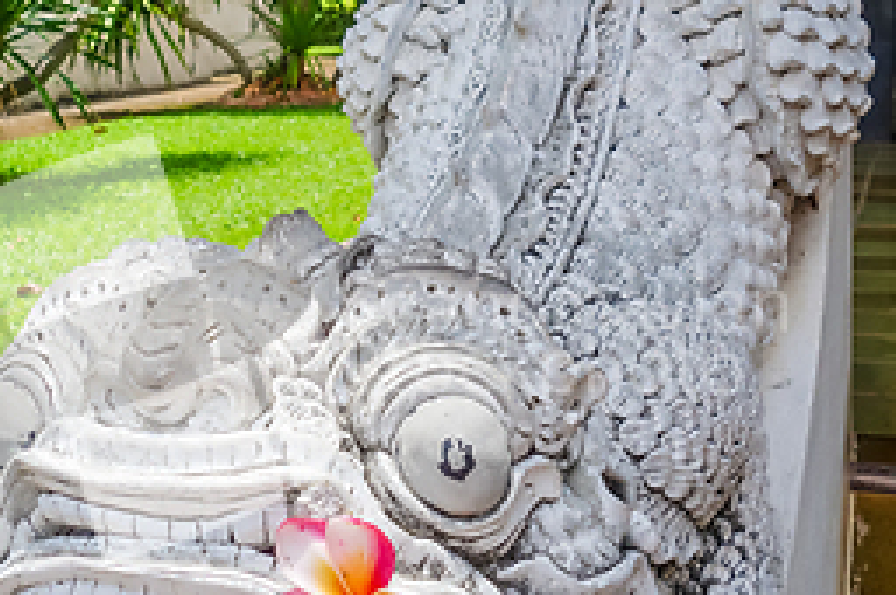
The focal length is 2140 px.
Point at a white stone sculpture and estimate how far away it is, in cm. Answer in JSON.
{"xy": [428, 425], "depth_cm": 87.9}
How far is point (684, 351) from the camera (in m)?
1.000
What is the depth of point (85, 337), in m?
0.915
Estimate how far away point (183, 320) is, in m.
0.915
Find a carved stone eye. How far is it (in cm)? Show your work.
Pixel: (456, 456)
Endpoints: (418, 407), (491, 505)
Size in the image = sqrt((491 - 418)**2 + (505 - 407)**2) = 122 px
Physical size ~ 5.0 cm
Distance = focal length * physical size / size in the image = 2140 * 5.0 / 122 = 87.7 cm
